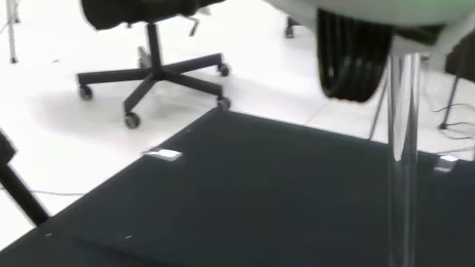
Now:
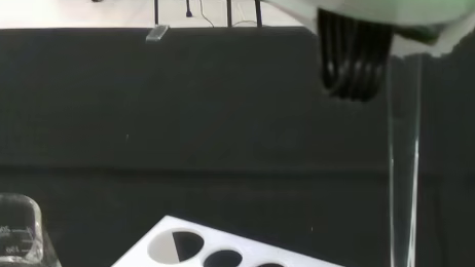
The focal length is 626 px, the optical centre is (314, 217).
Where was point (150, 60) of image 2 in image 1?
[442, 199]
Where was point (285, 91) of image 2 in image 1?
out of view
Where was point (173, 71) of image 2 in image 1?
[468, 220]
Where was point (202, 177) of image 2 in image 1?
out of view
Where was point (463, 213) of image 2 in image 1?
out of view
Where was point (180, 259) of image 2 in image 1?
out of view
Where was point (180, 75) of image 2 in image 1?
out of view
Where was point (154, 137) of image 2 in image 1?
out of view
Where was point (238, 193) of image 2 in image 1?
out of view
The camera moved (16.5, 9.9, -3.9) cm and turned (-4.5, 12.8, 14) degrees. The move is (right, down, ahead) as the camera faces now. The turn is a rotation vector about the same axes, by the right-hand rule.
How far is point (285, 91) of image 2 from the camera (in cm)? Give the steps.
Same point in image 1: out of view, so can't triangulate
Depth ≈ 68.0 cm
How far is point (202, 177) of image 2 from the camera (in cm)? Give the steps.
Same point in image 1: out of view, so can't triangulate
Depth ≈ 56.0 cm
